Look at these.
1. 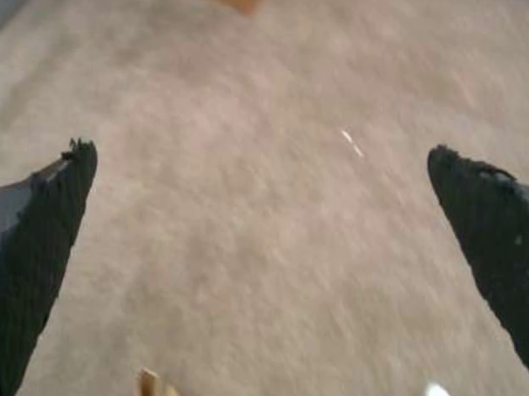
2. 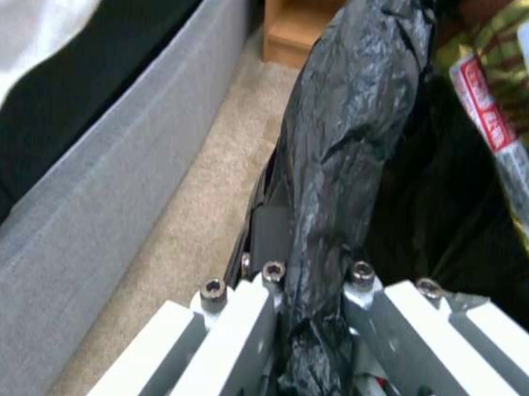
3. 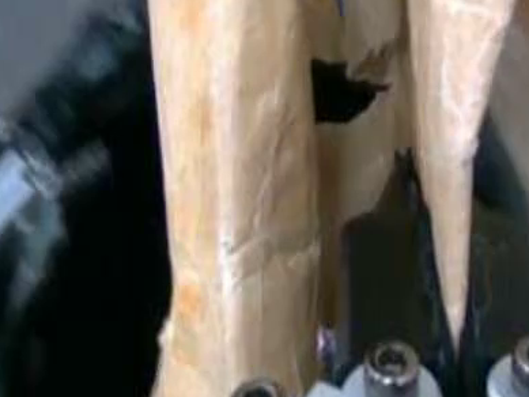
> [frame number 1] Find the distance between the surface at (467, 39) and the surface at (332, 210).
44.5 cm
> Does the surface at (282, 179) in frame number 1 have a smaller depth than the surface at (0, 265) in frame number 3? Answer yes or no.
No
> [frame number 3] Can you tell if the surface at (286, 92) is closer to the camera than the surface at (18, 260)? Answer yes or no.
Yes
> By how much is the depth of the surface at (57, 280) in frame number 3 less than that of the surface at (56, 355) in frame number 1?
17.2 cm
